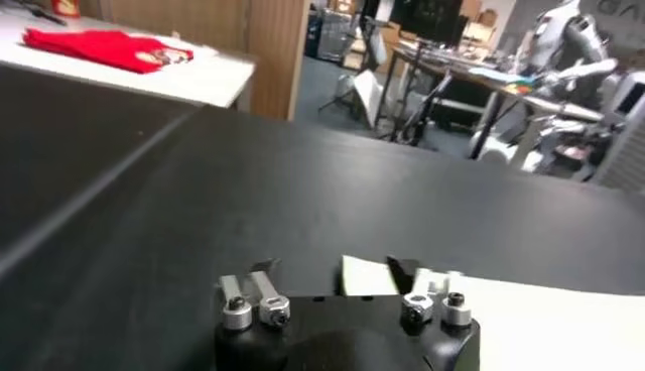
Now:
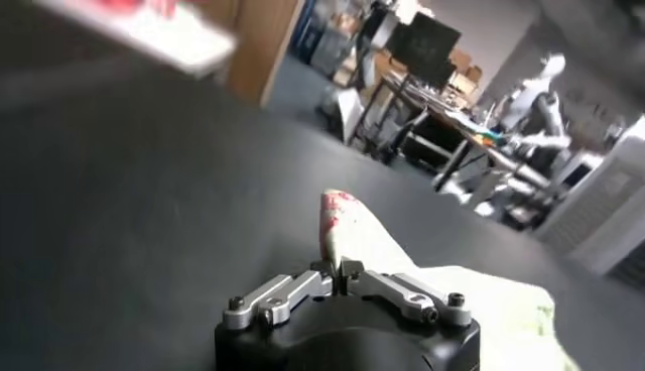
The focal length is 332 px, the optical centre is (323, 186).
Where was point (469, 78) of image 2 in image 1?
[483, 23]
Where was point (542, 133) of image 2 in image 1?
[580, 62]
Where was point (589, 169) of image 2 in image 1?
[643, 89]
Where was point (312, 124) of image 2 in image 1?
[336, 120]
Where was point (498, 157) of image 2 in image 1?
[537, 103]
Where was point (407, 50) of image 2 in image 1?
[415, 17]
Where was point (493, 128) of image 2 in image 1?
[523, 72]
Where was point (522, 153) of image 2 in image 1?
[561, 87]
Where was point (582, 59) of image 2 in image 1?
out of view
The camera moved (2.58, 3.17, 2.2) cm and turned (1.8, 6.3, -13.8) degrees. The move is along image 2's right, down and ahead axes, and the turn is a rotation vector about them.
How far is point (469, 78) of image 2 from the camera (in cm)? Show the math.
In image 1: (483, 23)
Lens distortion: small
With the camera's turn undone = (483, 23) rotated by (-1.8, -6.3, 13.8) degrees = (469, 79)
Disparity in y = 79 - 78 = 1 px, too small to triangulate
Depth by eye ~ 666.7 cm
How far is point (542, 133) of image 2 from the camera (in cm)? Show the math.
In image 1: (580, 62)
Lens distortion: small
With the camera's turn undone = (580, 62) rotated by (-1.8, -6.3, 13.8) degrees = (543, 138)
Disparity in y = 138 - 133 = 5 px, too small to triangulate
Depth by eye ~ 257.8 cm
